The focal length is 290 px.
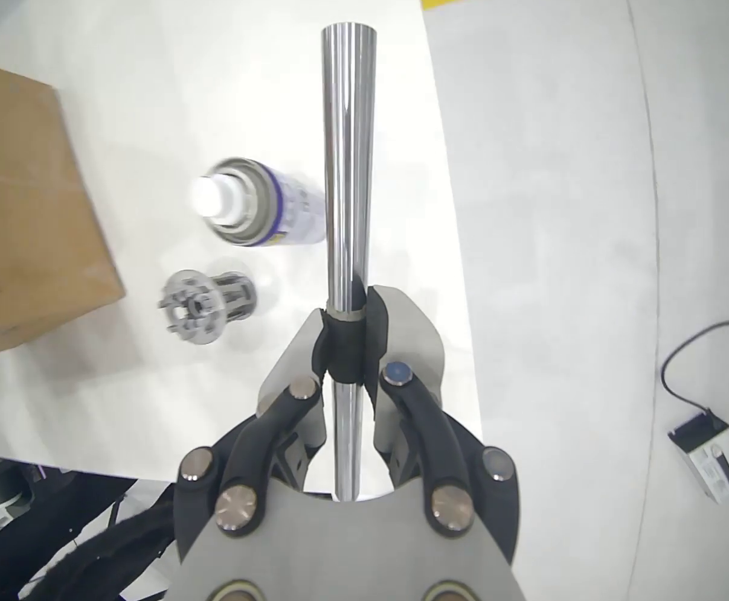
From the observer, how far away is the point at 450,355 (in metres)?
0.236

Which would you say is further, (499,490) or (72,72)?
(72,72)

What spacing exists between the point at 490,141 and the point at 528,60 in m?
0.215

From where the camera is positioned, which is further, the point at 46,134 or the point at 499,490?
the point at 46,134

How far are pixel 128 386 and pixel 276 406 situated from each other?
0.378m

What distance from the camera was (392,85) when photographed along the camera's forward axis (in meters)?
0.203

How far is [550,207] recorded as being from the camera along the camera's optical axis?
28.88 inches

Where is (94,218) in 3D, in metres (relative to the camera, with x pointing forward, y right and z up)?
(0.288, -0.284, 0.084)

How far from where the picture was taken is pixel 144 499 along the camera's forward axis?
1.350 metres

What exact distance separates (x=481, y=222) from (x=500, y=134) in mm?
229

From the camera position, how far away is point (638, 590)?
0.822m

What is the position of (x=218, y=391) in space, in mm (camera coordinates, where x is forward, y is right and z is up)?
(307, -156, -102)

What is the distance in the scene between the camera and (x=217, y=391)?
0.307 m

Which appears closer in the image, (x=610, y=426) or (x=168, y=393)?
(x=168, y=393)

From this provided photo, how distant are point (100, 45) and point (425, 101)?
1.039 ft

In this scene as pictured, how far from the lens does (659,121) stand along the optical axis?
2.107 ft

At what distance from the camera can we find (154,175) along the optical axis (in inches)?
10.44

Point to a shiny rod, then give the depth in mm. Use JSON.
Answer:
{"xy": [346, 158], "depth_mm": 94}
